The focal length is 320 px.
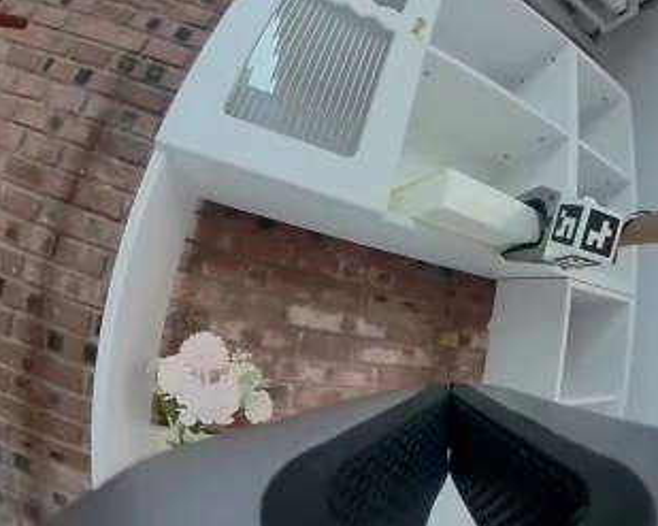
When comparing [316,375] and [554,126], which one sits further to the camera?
[316,375]

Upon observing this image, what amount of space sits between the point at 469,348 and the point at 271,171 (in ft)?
2.252

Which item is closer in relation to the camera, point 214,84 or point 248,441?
point 248,441

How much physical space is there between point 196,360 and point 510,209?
470mm

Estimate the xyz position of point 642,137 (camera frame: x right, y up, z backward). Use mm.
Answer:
(1174, 479, -785)

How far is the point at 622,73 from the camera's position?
2.856 feet

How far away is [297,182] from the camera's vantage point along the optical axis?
15.86 inches

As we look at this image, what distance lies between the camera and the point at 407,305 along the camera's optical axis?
767 mm

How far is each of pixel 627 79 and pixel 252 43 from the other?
1.523 m

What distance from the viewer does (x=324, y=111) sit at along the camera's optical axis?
0.419 m

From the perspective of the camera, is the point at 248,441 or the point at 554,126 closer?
the point at 248,441

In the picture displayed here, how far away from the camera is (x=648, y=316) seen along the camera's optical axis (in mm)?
722

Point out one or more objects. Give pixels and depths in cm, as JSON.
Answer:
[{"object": "slab", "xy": [458, 203], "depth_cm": 38.9}]

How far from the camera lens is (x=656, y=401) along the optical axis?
2.110ft

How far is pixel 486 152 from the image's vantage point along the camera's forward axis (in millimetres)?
715

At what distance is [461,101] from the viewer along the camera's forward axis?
1.851 ft

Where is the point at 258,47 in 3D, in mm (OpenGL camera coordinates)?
(-114, 287, -404)

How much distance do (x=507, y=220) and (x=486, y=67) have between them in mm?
660
